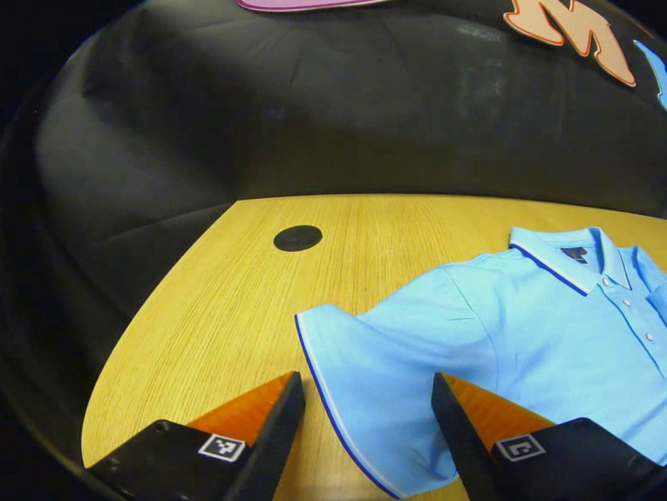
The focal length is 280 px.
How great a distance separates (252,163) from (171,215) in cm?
19.5

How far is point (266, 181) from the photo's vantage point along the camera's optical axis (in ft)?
1.374

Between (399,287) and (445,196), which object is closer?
(399,287)

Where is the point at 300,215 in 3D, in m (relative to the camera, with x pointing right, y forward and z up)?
(-0.046, 0.371, 0.055)

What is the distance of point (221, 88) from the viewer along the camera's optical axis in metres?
0.307

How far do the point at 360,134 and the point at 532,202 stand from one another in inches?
12.24

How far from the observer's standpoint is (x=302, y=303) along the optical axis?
22.3 centimetres

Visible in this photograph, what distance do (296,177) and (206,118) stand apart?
0.186 m

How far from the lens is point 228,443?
0.216ft

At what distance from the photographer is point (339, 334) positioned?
0.162 meters

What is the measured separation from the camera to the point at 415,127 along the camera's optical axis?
1.089ft

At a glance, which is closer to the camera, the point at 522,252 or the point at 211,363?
the point at 211,363

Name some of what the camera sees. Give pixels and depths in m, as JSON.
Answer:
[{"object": "wooden table", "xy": [228, 297], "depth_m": 0.236}, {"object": "chest", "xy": [587, 348], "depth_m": 0.128}, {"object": "light blue polo shirt", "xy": [558, 332], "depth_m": 0.151}]

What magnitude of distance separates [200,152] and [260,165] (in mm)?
108

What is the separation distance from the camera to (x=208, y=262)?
11.53 inches

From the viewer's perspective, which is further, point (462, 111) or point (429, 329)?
point (462, 111)

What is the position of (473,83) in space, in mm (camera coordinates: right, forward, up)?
(179, 272, 269)

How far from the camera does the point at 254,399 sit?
0.113 metres
